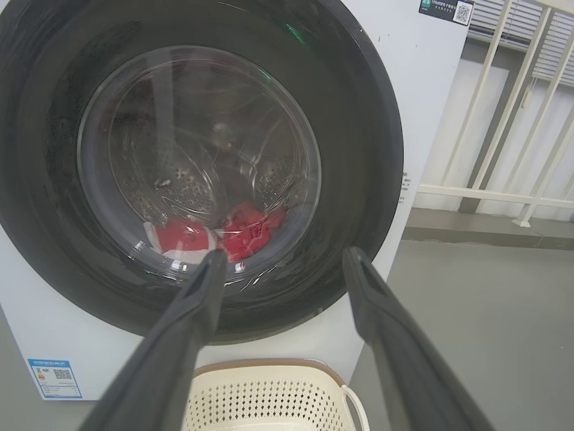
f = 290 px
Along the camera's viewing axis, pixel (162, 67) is 333 mm out.
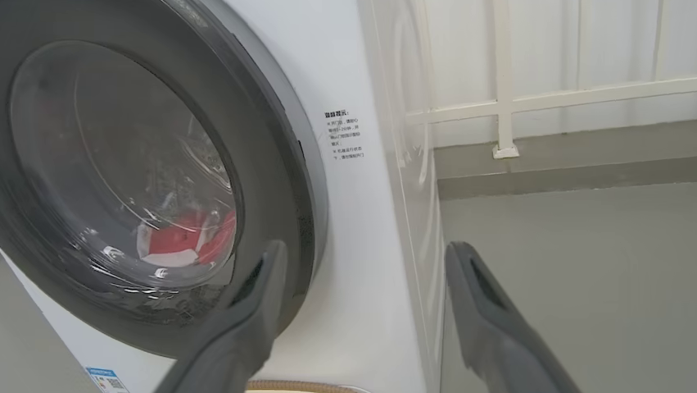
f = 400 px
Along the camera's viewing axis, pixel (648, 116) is 1267 mm out.
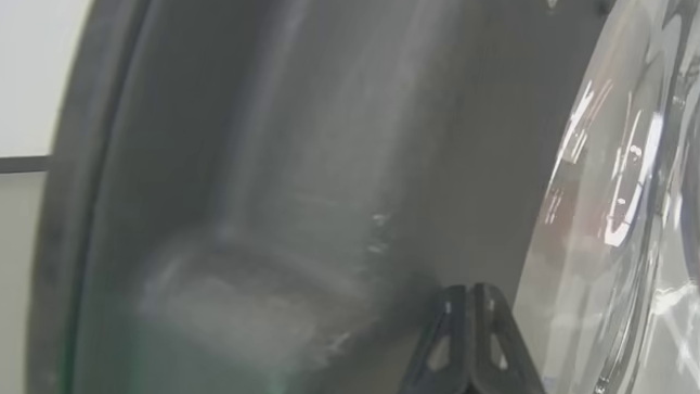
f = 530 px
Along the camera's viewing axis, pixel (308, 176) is 88 mm out.
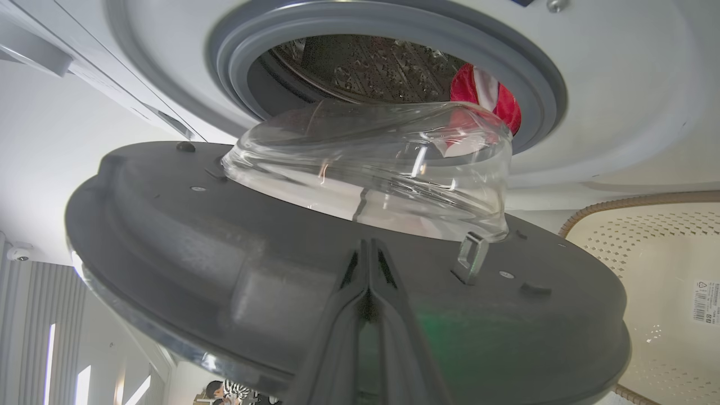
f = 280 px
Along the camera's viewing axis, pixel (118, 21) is 197 mm out.
